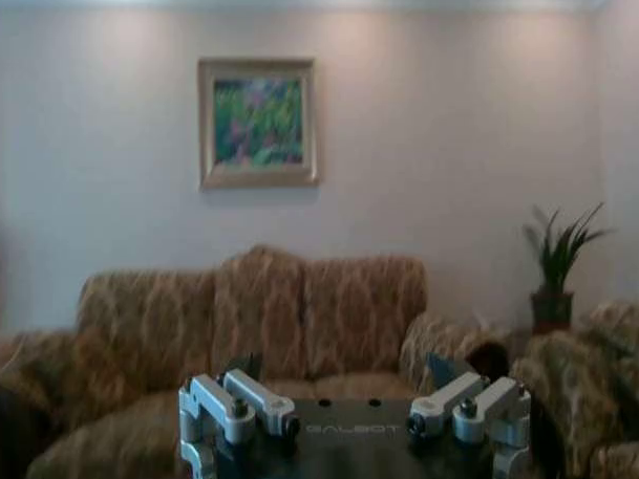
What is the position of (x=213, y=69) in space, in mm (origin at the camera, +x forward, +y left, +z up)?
(2279, 701, 842)

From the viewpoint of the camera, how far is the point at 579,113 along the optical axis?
8.241 ft

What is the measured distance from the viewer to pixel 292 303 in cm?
197.4

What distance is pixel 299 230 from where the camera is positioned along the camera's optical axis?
2308mm

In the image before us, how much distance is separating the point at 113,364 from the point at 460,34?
8.837 feet

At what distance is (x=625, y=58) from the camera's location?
7.679 ft

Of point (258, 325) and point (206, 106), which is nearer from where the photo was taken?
point (258, 325)

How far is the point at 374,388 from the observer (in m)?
1.620

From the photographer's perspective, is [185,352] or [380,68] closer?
[185,352]

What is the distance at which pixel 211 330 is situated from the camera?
1.906 m

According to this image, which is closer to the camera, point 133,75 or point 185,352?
point 185,352

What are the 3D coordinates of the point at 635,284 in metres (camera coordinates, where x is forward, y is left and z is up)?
(2.283, -2.161, -0.231)

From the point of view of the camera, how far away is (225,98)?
2.285m

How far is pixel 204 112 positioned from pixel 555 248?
2393mm

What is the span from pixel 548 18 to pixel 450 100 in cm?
92.3

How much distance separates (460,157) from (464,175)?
10.0 cm

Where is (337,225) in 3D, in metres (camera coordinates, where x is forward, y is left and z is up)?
(2.331, -0.121, 0.069)

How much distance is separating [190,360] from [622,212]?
2.953 m

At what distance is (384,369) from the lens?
189.1cm

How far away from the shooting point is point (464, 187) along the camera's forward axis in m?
2.418

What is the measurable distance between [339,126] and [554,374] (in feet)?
5.451
